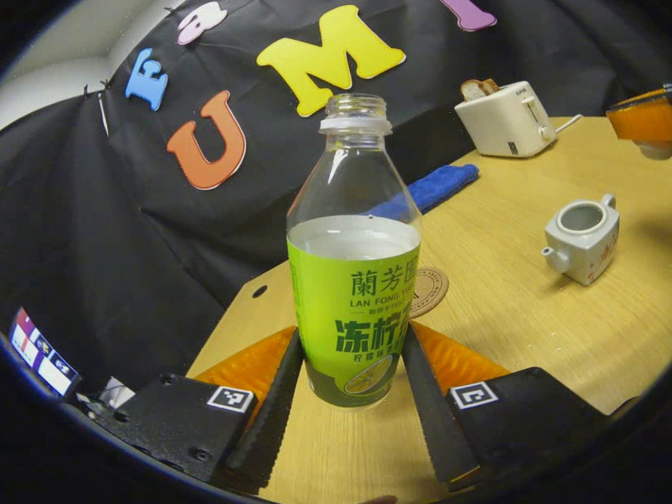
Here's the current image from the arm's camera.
object width the bottle: 0.055m.
range to the bottle: 0.094m.
